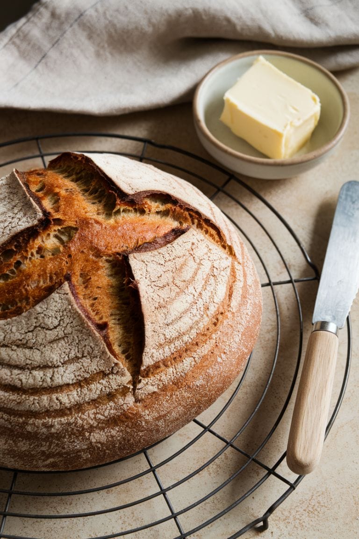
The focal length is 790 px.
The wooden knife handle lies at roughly 19 inches from the camera.
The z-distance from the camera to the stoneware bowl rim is 23 inches.
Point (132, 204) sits 20 inches from the camera.
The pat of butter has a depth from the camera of 23 inches.
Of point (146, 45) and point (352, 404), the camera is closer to point (352, 404).
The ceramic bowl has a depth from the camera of 24 inches.
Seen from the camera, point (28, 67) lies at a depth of 25 inches.
